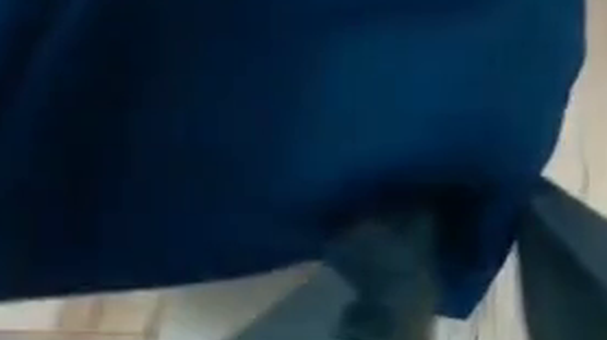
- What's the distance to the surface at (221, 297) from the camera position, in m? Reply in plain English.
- About 0.119 metres.
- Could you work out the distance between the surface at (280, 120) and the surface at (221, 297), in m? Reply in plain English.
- About 0.032 metres apart.
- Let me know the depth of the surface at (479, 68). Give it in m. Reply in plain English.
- Its depth is about 0.102 metres.
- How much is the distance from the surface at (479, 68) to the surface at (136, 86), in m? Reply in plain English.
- My estimate is 0.049 metres.
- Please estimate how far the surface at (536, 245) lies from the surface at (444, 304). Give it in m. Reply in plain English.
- I get 0.028 metres.
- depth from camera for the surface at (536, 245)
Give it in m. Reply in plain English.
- Roughly 0.088 metres.
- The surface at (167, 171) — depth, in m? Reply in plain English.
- Looks like 0.107 metres.
